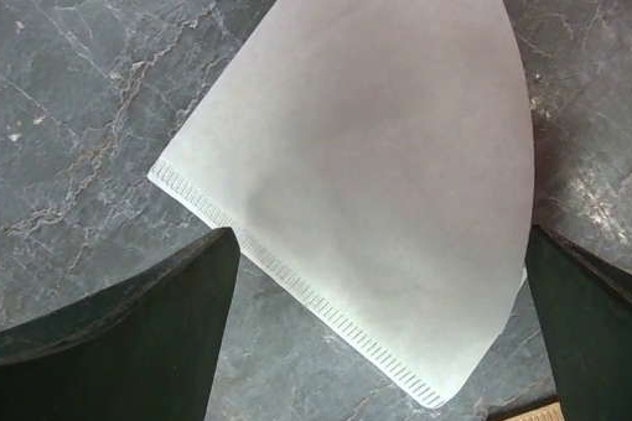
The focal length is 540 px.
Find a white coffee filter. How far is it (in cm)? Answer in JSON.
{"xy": [374, 129], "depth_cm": 15.4}
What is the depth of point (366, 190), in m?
0.157
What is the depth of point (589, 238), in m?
0.155
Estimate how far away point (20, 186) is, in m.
0.172
